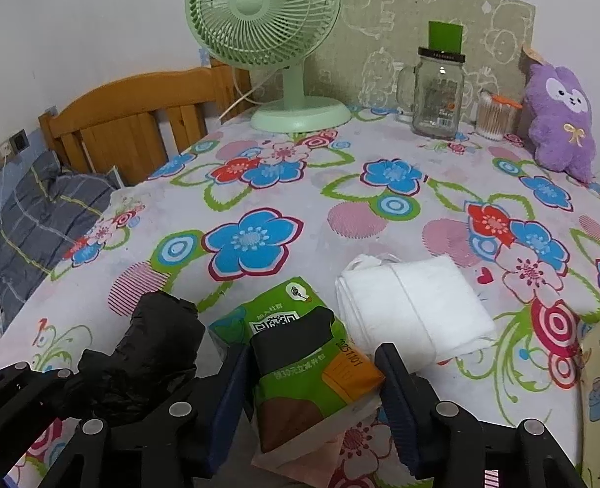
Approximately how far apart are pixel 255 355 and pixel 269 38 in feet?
1.245

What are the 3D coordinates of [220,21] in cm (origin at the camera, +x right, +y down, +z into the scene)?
(-10.7, -29.9, 31.7)

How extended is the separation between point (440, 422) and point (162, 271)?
0.232m

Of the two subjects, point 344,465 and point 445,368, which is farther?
point 445,368

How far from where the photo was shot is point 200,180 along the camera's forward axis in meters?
0.354

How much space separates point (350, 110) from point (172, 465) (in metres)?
0.575

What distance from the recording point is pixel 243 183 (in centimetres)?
33.6

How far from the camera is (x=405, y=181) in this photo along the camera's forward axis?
31.4 cm

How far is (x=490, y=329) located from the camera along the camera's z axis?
0.149 meters

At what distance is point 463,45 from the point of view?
1.326 feet

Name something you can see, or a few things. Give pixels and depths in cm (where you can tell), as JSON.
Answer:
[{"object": "green fan", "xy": [266, 29], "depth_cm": 31.8}, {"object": "green tissue pack", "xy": [306, 355], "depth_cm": 11.0}, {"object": "glass jar", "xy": [437, 93]}, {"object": "folded white cloth", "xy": [415, 306], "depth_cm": 15.7}, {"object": "purple plush toy", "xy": [560, 120]}]

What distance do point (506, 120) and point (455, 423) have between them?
0.525 metres

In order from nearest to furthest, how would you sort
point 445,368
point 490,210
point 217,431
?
point 217,431 < point 445,368 < point 490,210

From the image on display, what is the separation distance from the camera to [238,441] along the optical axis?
0.434 feet

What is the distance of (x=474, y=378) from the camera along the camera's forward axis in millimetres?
144

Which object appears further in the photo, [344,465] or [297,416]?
[344,465]

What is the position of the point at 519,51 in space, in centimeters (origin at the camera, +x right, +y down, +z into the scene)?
(38.8, -36.6, 36.1)

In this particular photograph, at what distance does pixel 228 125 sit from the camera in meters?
0.515
